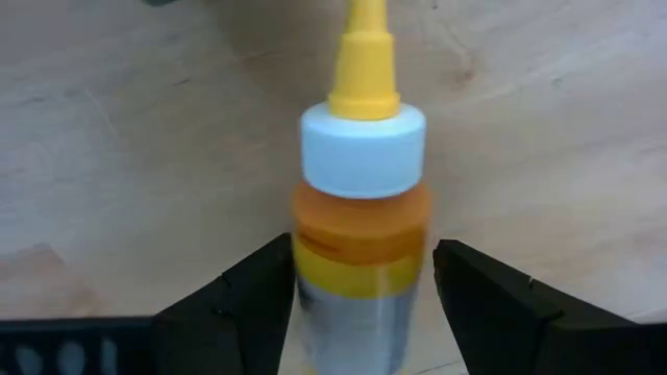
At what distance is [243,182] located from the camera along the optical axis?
98mm

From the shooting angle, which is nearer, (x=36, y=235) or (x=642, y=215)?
(x=36, y=235)

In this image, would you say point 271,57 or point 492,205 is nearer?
point 271,57

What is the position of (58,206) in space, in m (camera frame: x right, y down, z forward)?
(-0.077, 0.004, 0.092)

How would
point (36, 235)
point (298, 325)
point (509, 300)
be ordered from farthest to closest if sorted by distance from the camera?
1. point (298, 325)
2. point (36, 235)
3. point (509, 300)

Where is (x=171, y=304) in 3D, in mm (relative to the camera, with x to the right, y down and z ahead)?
(-57, 39, 115)

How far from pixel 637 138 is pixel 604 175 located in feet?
0.050

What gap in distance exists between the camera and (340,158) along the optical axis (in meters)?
0.074

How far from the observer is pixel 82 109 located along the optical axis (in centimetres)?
8.1

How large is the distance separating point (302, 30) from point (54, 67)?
0.188ft

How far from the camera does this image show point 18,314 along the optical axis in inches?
4.21

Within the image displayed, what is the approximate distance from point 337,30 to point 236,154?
0.042m

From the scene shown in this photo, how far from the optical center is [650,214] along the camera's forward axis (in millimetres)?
134

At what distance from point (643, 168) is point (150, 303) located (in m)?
0.181

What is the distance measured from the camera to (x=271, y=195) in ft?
0.333

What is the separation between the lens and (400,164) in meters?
0.076

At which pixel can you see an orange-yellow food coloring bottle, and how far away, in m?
(359, 218), 0.078 m

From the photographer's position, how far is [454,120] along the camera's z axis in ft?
0.327
